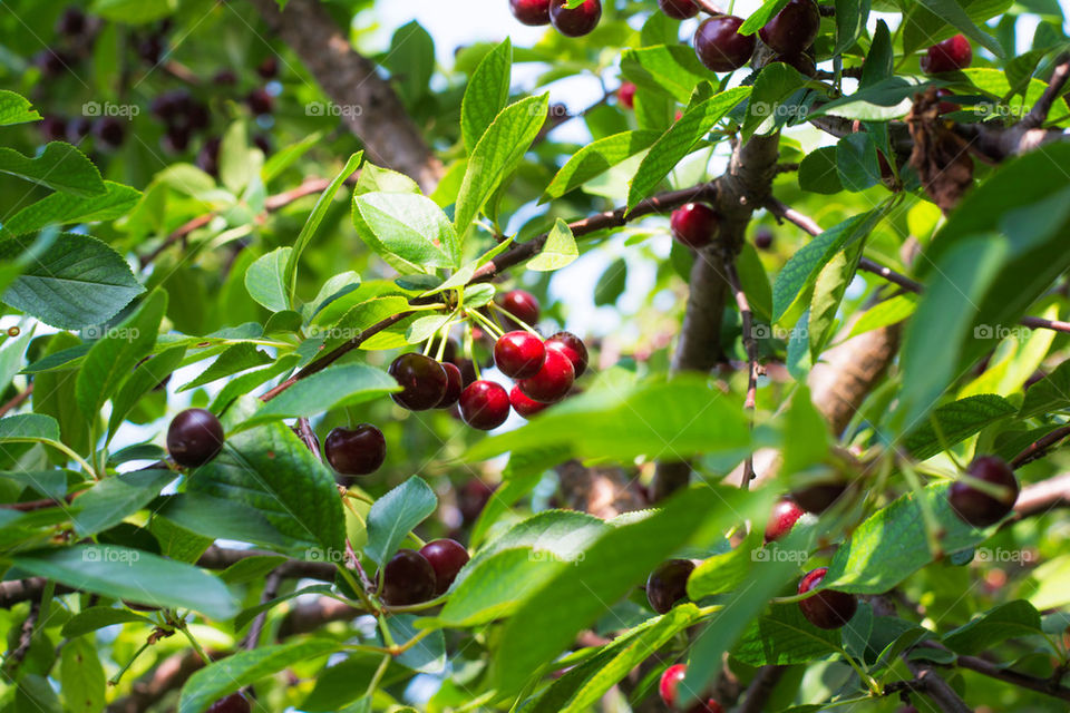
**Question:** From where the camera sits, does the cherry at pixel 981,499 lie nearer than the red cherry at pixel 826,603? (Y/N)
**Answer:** Y.

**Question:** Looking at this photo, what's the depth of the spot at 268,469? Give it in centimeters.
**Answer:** 36.1 cm from the camera.

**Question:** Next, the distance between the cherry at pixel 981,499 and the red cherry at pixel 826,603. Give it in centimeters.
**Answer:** They're about 11.0 cm apart.

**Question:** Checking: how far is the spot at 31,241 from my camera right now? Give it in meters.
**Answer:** I'd say 0.449 m.

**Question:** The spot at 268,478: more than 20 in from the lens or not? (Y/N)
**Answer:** N.

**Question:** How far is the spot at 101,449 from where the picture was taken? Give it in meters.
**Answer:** The depth is 0.382 m.

